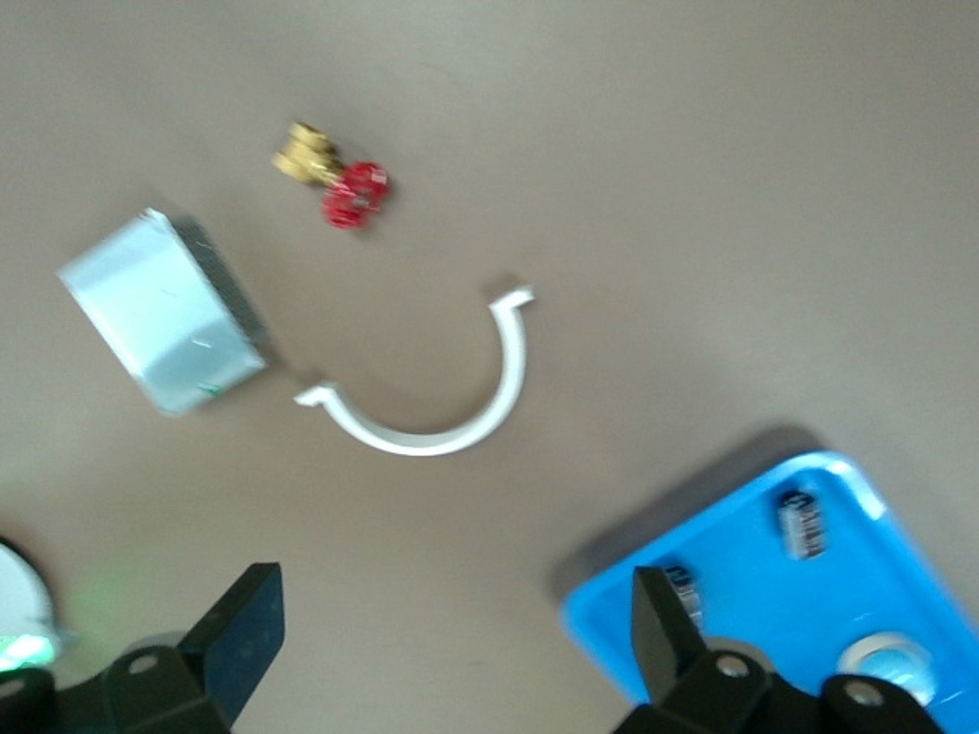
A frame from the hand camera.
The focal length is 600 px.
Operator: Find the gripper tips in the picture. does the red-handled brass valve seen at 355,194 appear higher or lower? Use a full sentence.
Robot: In the picture, the red-handled brass valve seen at 355,194 appears higher than the gripper tips.
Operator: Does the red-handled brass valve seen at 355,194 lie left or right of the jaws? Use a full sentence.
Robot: For alignment with the red-handled brass valve seen at 355,194, the direction of travel is left.
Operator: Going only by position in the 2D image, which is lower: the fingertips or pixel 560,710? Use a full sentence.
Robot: Pixel 560,710 is lower in the 2D image.
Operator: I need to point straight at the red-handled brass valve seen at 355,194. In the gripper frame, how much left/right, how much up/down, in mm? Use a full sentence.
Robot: To center the red-handled brass valve seen at 355,194 on the tool axis, the gripper moves 83 millimeters to the left and 161 millimeters up.
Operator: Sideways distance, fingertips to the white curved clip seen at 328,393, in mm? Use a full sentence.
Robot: To be in line with the white curved clip seen at 328,393, the fingertips should slide 120 millimeters to the left.
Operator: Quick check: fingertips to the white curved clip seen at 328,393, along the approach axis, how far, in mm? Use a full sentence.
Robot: Moving straight along its axis, the tool tip reaches the level of the white curved clip seen at 328,393 after 302 millimeters.
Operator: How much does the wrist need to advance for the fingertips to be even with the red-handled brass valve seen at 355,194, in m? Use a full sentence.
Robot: The axial distance from the jaws to the red-handled brass valve seen at 355,194 is 0.245 meters.
